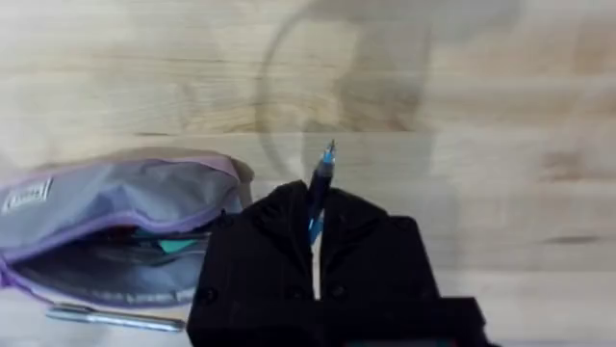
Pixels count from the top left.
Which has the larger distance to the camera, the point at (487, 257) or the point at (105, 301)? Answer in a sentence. It's the point at (487, 257).
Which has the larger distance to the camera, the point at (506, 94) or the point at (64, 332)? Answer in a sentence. It's the point at (64, 332).
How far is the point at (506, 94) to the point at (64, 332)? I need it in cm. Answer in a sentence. I'd say 50.6 centimeters.
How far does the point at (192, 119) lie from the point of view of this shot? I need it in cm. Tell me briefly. Close to 31.7 centimeters.
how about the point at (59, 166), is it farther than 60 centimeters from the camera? No
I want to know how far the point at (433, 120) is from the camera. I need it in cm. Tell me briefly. Looks like 30.8 centimeters.
